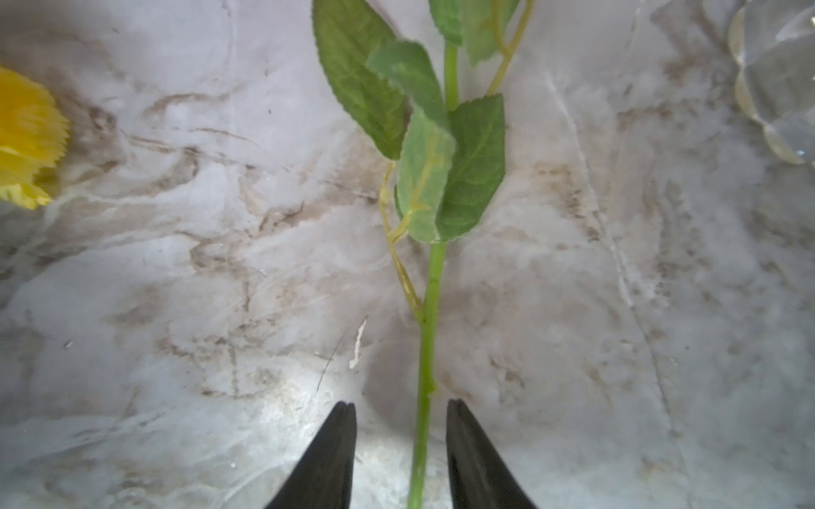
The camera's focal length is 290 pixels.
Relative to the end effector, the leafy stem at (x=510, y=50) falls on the right.
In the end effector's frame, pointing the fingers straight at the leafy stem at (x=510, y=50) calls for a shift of 39 millimetres to the right and 103 millimetres up.
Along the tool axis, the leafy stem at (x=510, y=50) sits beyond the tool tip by 63 millimetres.
